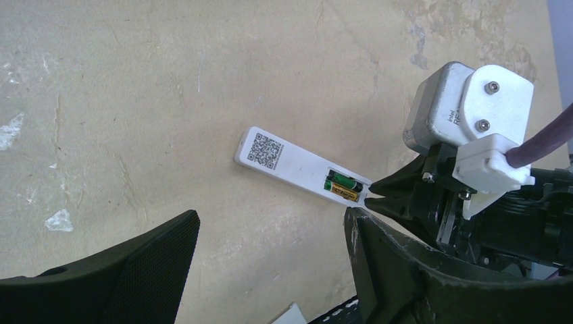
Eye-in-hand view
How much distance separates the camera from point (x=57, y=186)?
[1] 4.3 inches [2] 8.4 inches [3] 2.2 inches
[2] 8.4 inches
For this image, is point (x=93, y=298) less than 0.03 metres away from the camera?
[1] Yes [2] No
[2] No
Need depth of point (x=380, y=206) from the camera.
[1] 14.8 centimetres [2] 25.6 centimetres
[2] 25.6 centimetres
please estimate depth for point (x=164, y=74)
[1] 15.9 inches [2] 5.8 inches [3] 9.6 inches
[3] 9.6 inches
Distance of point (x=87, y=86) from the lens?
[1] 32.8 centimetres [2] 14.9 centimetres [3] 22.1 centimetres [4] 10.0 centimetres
[3] 22.1 centimetres
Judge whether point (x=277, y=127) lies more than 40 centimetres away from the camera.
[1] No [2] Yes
[1] No
